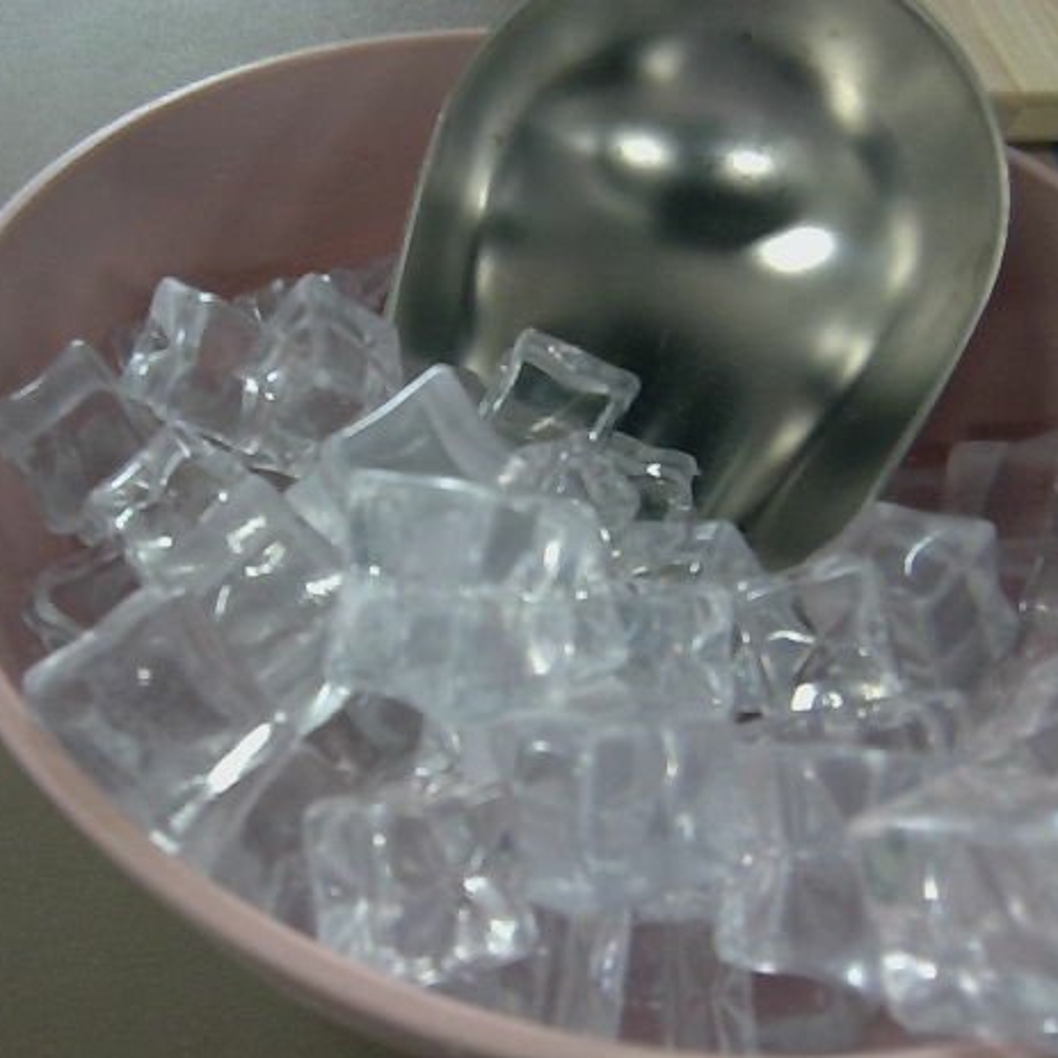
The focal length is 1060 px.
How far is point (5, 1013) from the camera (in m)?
0.199
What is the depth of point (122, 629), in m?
0.156
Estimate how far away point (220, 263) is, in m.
0.218
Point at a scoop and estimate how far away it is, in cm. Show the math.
Location: (741, 199)
Edges: (467, 74), (961, 349)
Span in pixels = √((961 − 467)² + (349 − 74)²) = 565 px
Physical span ≈ 10.4 cm
Distance from the camera = focal length × physical span ÷ span in pixels = 1060 × 10.4 ÷ 565 = 19.5 cm
